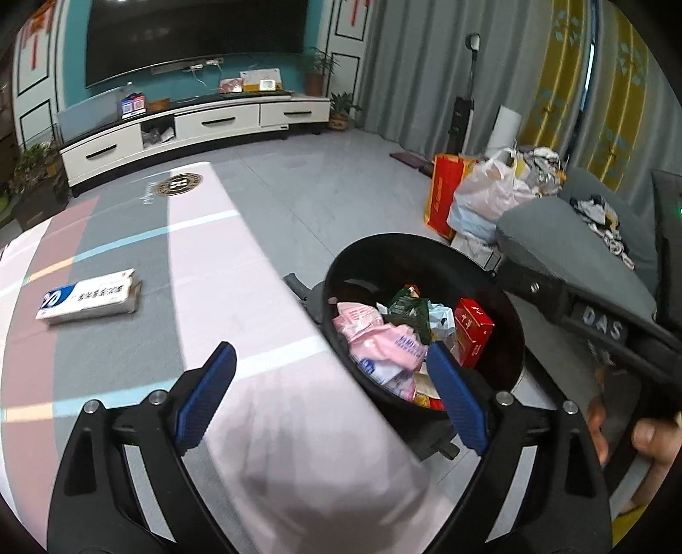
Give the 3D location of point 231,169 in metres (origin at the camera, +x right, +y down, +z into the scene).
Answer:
(-0.622, -0.664, 1.483)

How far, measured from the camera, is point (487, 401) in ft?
0.211

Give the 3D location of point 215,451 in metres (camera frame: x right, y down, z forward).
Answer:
(-0.073, 0.113, 0.129)

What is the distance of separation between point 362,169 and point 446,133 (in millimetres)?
1068

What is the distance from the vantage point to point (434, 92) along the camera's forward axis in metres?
1.870

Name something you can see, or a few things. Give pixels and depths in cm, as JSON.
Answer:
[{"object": "black round trash bin", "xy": [426, 245], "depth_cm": 30.1}, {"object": "white TV cabinet", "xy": [213, 124], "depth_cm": 154.4}, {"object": "table", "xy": [128, 341], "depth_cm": 17.0}, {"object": "red cigarette box", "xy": [473, 330], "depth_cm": 24.5}]

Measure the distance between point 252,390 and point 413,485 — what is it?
0.423ft

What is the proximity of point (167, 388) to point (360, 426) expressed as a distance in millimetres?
140

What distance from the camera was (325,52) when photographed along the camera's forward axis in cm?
185.9

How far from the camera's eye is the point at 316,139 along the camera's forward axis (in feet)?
6.822

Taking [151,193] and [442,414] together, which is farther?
[151,193]

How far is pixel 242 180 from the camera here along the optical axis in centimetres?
138.6

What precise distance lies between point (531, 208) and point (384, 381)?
2.600ft

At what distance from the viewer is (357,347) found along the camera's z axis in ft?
0.686

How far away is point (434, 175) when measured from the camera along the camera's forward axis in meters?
1.079

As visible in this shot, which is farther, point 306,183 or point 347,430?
point 306,183

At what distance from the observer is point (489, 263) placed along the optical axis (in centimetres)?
87.8

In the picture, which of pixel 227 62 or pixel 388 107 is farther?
pixel 388 107
